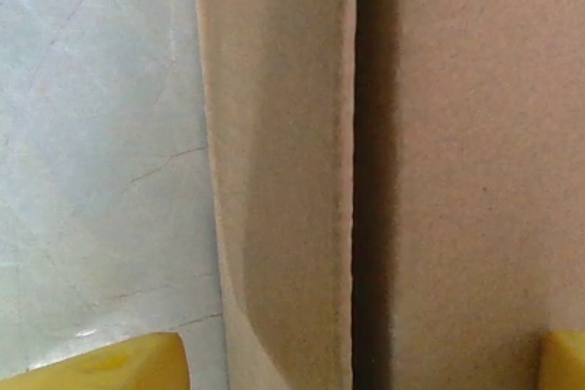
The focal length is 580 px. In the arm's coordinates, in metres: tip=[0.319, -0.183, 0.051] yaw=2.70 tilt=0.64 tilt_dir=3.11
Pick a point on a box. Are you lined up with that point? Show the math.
Box: at (517, 114)
Spot straight below the gripper: (361, 364)
Error right in the picture ≈ 0.020 m
Error up in the picture ≈ 0.040 m
Picture right, in the arm's axes = (cos(yaw), sin(yaw)) = (cos(2.70), sin(2.70)) = (-0.904, 0.427)
Picture up, in the arm's axes = (-sin(yaw), cos(yaw)) = (-0.427, -0.904)
Move = error right · picture right + error up · picture up = 0.020 · (-0.904, 0.427) + 0.040 · (-0.427, -0.904) = (-0.035, -0.028) m
Target = tip + move = (0.319, -0.183) + (-0.035, -0.028) = (0.284, -0.211) m
Length of the move = √((-0.035)² + (-0.028)²) = 0.045 m
Lined up (within 0.02 m)? 0.045 ≥ 0.02, so no
